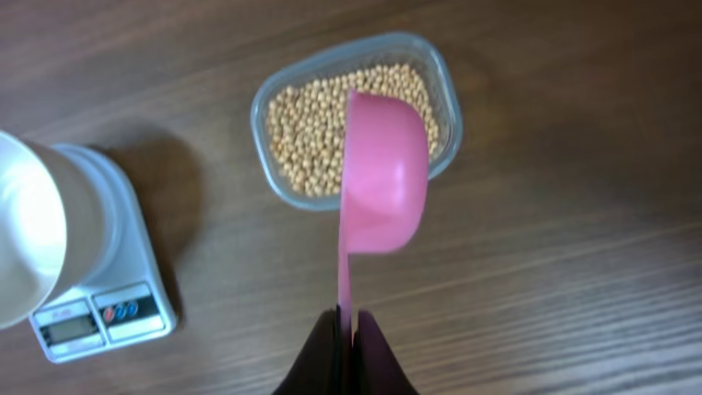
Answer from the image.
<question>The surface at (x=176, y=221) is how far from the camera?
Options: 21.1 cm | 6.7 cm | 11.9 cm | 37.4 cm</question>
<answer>37.4 cm</answer>
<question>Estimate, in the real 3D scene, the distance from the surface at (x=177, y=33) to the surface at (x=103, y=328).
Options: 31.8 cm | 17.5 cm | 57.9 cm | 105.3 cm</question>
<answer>31.8 cm</answer>
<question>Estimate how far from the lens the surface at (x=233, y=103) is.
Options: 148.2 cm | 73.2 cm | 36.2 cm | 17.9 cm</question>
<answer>36.2 cm</answer>
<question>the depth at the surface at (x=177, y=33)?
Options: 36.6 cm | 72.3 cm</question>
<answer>36.6 cm</answer>
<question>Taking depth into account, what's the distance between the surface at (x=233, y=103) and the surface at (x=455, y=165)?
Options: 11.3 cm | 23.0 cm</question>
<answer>23.0 cm</answer>
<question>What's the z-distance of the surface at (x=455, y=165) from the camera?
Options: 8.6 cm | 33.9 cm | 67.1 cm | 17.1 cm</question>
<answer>33.9 cm</answer>
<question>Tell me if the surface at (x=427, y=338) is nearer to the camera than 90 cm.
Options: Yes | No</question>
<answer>Yes</answer>
